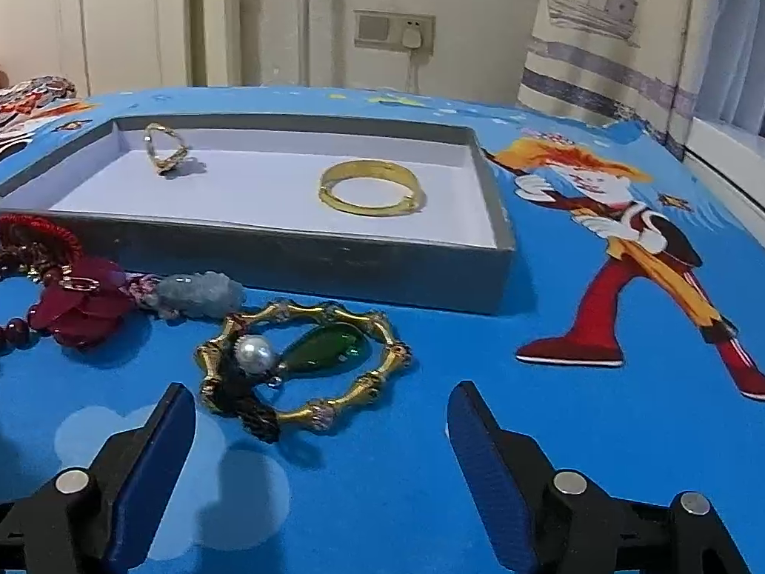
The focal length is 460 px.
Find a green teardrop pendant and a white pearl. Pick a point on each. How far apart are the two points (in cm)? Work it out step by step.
Green teardrop pendant: at (332, 349), depth ≈ 16.5 cm
White pearl: at (253, 352), depth ≈ 15.6 cm
Gap in the image plane ≈ 2.7 cm
Depth gap = 16.5 - 15.6 = 0.9 cm
Total distance = √(gap in the image plane² + depth gap²) = √(2.7² + 0.9²) = 2.8 cm
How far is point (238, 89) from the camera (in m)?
0.54
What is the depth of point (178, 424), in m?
0.10
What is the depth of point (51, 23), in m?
0.96
